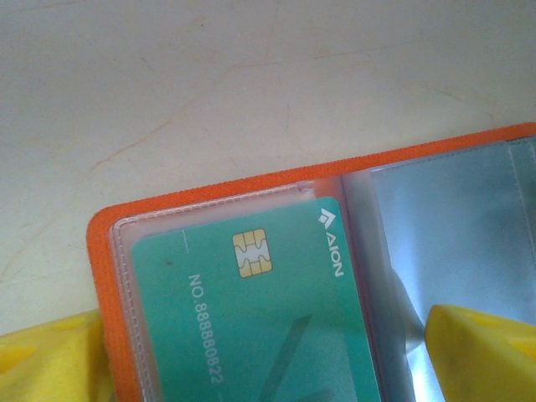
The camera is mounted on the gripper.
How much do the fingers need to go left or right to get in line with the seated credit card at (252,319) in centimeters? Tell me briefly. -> It comes to 0.5 cm to the left.
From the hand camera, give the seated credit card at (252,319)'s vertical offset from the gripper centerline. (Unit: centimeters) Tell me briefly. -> 0.9 cm up in the wrist view.
